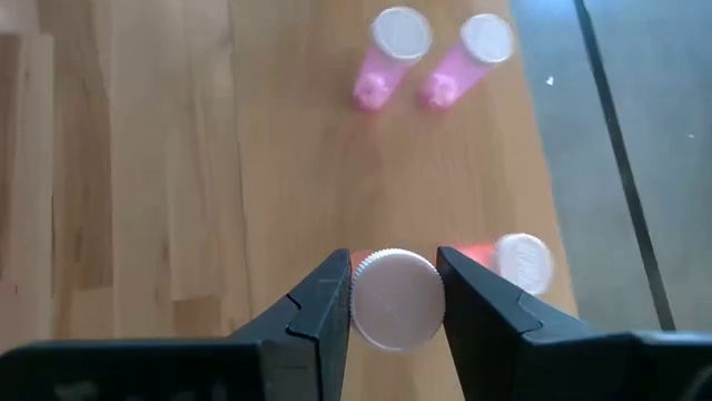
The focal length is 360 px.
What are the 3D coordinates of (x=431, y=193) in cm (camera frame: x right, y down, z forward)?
(4.1, -0.4, 21.8)

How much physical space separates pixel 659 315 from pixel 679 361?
1.865 m

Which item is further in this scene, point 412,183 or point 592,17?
point 592,17

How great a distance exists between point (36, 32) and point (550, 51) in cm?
171.9

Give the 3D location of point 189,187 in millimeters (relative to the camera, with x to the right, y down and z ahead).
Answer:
(-157, -11, 324)

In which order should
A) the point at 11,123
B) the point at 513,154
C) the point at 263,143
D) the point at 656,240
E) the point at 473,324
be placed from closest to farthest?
the point at 473,324 < the point at 263,143 < the point at 513,154 < the point at 11,123 < the point at 656,240

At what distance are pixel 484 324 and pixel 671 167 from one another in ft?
6.708

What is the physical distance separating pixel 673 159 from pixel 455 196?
1934mm

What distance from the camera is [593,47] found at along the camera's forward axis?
1.616 metres

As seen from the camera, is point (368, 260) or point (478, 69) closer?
point (368, 260)

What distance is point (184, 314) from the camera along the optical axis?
0.303 meters

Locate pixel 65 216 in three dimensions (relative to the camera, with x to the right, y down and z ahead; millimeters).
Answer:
(-247, 13, 295)

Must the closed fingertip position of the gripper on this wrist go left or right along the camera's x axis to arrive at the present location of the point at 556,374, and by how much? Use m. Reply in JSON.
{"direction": "right", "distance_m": 0.017}

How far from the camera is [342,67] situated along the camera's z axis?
0.219 metres

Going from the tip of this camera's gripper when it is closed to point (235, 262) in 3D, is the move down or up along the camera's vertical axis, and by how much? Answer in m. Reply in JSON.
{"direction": "down", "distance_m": 0.037}

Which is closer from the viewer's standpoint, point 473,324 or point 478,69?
point 473,324

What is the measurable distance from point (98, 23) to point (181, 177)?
0.543 feet

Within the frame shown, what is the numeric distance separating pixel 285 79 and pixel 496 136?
0.455 feet

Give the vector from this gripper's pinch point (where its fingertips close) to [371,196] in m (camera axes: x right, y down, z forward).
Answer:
(-0.006, -0.021, 0.099)

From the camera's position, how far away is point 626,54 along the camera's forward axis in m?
1.661

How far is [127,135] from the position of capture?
1.048 ft

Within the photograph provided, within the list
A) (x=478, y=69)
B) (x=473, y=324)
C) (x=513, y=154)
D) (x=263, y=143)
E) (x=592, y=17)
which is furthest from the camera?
(x=592, y=17)

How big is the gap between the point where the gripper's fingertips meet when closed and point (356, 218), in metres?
0.096

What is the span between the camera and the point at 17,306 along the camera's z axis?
0.276 metres

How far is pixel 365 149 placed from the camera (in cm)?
21.3

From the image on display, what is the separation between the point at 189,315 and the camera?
0.304 meters

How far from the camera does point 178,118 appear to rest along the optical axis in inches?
13.11
